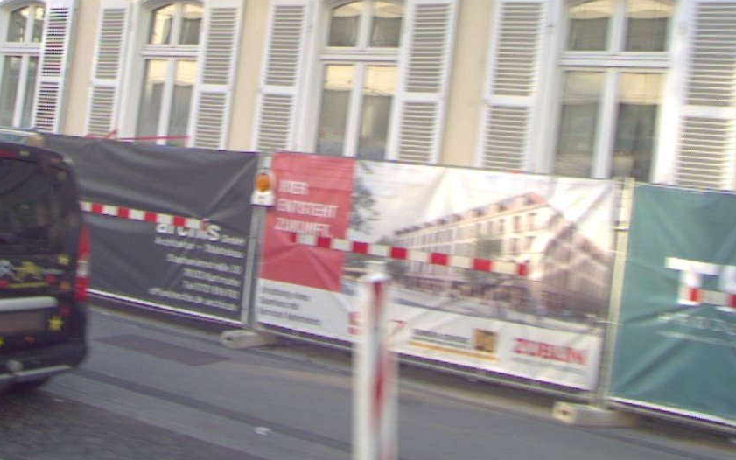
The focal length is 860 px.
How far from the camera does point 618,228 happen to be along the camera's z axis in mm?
7634

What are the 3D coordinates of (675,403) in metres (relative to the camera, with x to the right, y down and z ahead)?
(2.46, 1.35, 7.47)

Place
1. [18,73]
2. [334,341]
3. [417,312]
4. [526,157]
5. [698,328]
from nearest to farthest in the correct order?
[417,312] → [698,328] → [526,157] → [334,341] → [18,73]

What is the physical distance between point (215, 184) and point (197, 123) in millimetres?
1399

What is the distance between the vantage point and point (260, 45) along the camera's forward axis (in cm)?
1008

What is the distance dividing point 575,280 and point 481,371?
4.83ft

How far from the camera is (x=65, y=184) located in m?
5.74

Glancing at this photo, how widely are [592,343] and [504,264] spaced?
97cm

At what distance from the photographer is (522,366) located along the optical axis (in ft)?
26.0

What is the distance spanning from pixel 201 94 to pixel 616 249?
5.18 meters

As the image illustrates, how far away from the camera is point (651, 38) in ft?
28.1

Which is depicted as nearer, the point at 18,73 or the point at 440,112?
the point at 440,112

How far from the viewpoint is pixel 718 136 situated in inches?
317

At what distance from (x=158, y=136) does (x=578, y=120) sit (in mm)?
5123

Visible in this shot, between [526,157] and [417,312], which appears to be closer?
[417,312]

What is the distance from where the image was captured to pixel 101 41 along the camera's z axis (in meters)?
11.0

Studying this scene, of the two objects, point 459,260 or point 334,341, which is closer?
point 459,260

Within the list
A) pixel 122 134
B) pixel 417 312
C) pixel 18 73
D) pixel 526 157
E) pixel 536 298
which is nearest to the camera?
pixel 417 312

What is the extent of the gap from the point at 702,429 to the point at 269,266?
420 centimetres

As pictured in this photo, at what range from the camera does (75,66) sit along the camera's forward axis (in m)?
11.2

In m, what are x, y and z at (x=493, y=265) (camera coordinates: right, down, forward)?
(1.10, 0.30, 8.03)

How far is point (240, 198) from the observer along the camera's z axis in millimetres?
9129

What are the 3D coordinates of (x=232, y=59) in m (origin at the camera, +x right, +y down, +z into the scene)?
(-1.62, -1.96, 10.13)
